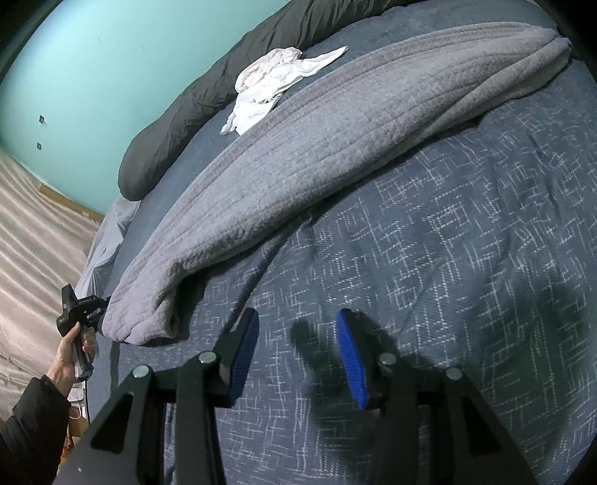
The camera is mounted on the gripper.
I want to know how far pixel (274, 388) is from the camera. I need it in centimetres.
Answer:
13.2 centimetres
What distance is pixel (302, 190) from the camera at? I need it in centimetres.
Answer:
15.5 centimetres
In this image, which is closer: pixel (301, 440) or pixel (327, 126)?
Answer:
pixel (301, 440)
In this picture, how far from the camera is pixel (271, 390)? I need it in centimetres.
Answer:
13.3 centimetres
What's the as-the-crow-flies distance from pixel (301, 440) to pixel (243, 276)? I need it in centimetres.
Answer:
13.3 centimetres
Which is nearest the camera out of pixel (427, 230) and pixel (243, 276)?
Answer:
pixel (427, 230)
